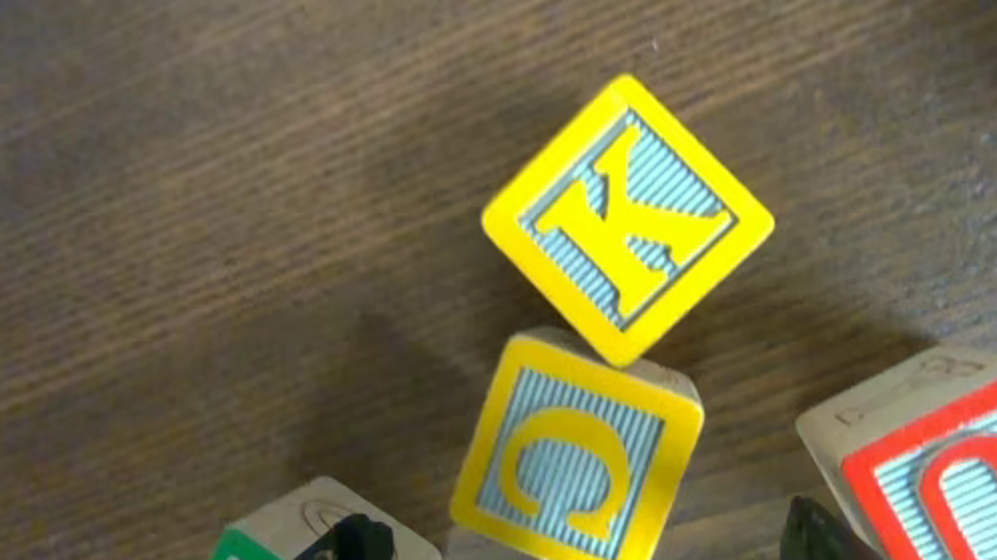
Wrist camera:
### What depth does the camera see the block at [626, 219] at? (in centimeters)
9.1 cm

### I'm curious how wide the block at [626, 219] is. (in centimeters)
3.0 cm

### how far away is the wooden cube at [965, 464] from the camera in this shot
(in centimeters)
8.6 cm

